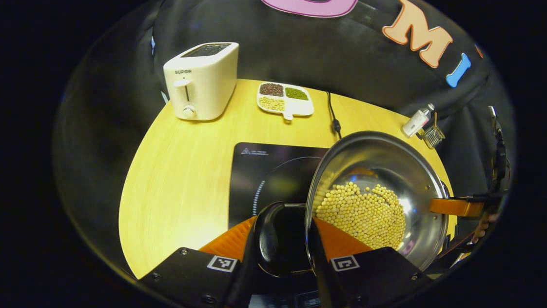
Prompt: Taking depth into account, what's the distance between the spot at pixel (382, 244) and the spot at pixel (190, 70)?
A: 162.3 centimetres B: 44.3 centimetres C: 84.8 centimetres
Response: B

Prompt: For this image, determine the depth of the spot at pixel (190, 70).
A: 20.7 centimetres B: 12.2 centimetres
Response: A

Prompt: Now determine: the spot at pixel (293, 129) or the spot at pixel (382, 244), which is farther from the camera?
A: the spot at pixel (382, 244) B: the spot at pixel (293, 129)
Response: B

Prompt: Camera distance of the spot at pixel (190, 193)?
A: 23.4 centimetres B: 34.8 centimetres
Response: A

